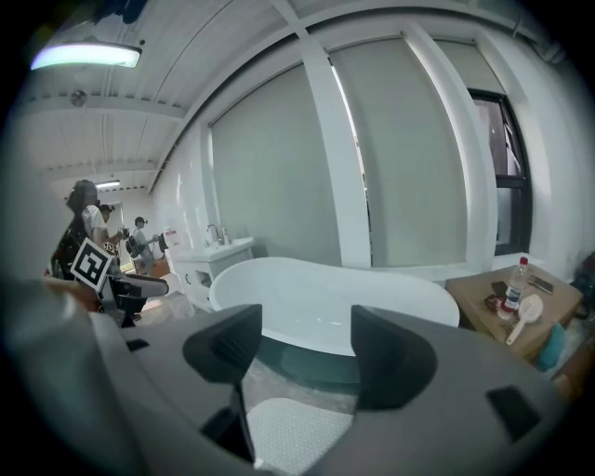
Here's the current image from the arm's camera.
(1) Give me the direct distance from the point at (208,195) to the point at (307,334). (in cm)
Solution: 193.0 centimetres
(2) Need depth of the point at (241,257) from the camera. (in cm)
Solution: 121.4 centimetres
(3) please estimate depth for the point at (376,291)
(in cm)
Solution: 79.3 centimetres
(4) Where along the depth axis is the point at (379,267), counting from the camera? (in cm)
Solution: 105.1 centimetres
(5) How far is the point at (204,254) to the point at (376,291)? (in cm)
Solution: 128.3 centimetres
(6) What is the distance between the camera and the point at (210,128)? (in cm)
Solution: 155.4 centimetres
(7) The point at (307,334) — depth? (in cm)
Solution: 83.0 centimetres
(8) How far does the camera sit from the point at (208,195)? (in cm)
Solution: 163.2 centimetres
